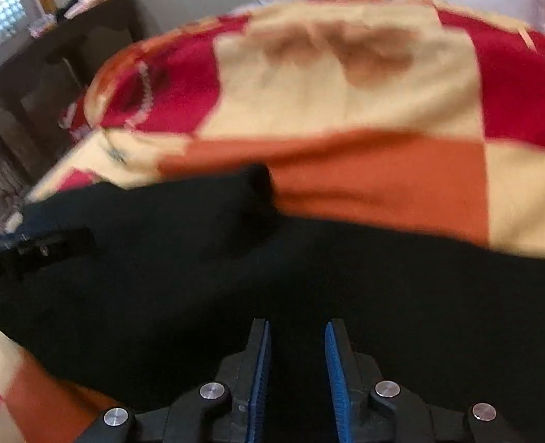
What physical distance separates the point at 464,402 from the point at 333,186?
147 mm

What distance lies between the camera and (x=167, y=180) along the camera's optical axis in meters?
0.211

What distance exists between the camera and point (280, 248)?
147 millimetres

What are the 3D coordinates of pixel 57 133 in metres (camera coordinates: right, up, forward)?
(-1.275, 0.546, 1.529)

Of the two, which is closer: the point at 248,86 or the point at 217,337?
the point at 217,337

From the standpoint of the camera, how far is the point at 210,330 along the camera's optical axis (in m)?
0.130

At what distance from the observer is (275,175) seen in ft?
0.728

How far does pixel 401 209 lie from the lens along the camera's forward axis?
17.9cm

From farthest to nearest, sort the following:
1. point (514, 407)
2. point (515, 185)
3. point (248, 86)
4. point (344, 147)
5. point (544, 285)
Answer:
point (248, 86)
point (344, 147)
point (515, 185)
point (544, 285)
point (514, 407)

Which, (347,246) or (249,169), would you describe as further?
(249,169)

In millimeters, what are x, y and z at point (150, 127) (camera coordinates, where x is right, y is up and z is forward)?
(-142, 111, 343)

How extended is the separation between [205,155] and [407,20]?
0.986 feet

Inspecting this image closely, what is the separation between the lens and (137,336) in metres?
0.132

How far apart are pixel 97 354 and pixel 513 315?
0.200m

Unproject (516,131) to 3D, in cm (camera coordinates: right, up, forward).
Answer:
(17.8, 7.2, 17.8)

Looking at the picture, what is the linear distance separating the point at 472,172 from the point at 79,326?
0.262 m

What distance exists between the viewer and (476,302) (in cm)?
11.4

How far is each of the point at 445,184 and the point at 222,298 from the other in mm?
153

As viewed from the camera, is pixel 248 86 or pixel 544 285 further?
pixel 248 86

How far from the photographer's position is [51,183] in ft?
1.140

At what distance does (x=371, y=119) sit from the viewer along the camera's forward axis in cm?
22.7

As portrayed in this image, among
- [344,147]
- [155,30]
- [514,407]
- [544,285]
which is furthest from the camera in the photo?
[155,30]

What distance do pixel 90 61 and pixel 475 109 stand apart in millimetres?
2376
